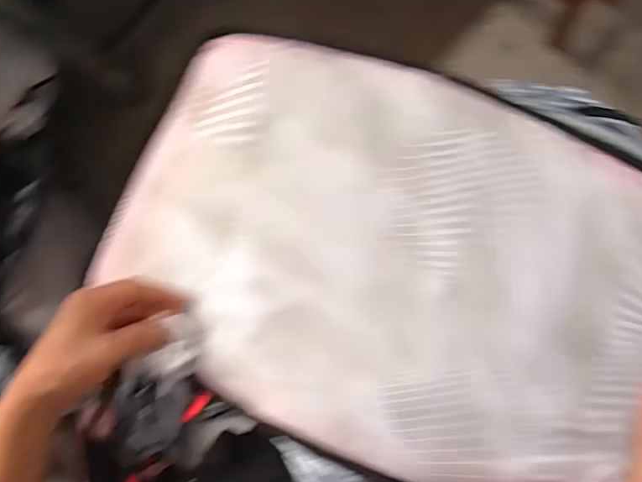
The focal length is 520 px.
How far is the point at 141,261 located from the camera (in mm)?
451

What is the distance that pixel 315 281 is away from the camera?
404 mm

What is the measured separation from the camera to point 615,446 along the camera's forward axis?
0.38 m

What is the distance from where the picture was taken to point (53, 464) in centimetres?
86.0

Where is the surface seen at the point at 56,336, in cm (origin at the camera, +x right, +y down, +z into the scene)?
(-20.3, 7.1, 35.3)

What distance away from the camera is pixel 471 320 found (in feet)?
1.30

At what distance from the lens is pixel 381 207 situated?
0.41m

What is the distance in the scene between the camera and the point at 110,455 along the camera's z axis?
0.94 m

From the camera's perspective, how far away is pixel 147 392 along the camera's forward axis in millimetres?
990

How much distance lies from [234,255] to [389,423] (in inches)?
7.31

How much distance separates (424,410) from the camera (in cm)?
38.2

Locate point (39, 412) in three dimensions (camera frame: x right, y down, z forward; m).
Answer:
(-0.211, 0.127, 0.329)

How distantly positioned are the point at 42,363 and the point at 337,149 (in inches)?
11.61

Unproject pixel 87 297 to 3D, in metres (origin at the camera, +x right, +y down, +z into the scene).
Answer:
(-0.188, 0.044, 0.384)

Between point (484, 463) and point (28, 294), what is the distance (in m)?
0.82
